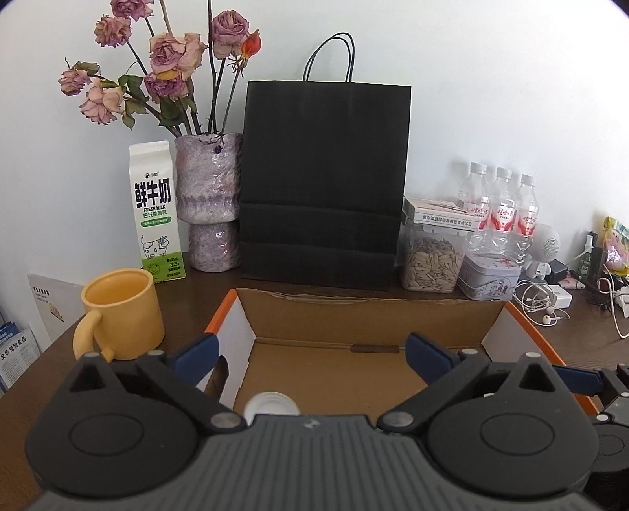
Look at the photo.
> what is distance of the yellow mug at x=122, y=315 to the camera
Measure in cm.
I'd say 25.4 cm.
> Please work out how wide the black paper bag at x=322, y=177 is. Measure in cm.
It's about 24.8 cm across.
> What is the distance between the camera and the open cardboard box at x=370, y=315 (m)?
The open cardboard box at x=370, y=315 sits about 0.309 m away.
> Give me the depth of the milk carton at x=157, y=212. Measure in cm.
Its depth is about 40.9 cm.
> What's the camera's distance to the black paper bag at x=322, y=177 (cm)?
Roughly 42.4 cm.
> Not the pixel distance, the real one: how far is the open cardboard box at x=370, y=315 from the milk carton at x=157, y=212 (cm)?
Just about 34.7 cm.
